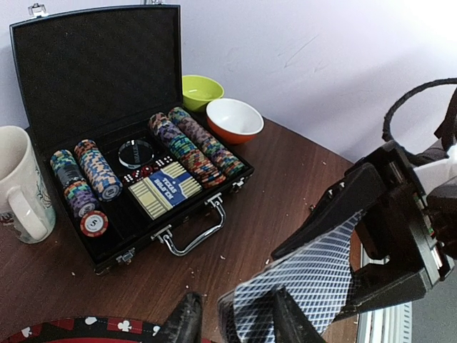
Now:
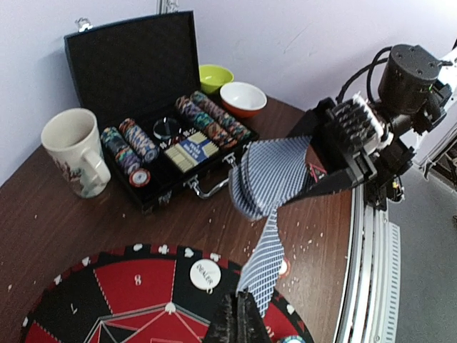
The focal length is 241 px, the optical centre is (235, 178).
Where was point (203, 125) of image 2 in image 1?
[182, 153]
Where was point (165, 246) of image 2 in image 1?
[126, 320]
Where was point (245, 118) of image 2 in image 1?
[235, 145]
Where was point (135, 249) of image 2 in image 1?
[87, 322]
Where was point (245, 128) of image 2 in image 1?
[237, 159]
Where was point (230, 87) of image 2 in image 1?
[219, 104]
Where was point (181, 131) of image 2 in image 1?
[154, 159]
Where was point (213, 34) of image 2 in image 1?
[202, 40]
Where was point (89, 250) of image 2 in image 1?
[30, 318]
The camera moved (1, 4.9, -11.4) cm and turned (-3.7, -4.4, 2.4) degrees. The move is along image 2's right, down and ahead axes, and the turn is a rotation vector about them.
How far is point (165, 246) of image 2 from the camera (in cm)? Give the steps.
Match in image 1: (126, 320)
Lens distortion: too large to triangulate
Depth ≈ 36.4 cm
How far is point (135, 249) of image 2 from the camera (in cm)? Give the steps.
Match in image 1: (87, 322)
Lens distortion: too large to triangulate
Depth ≈ 34.8 cm
